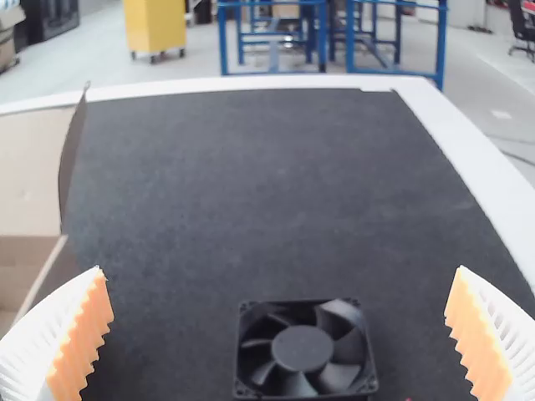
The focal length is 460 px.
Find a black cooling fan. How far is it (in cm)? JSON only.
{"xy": [305, 350], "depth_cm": 30.3}
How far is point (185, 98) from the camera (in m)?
0.912
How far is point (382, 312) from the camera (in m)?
0.369
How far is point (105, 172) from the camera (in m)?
0.624
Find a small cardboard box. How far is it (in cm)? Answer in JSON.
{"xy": [39, 139], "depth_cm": 35.5}
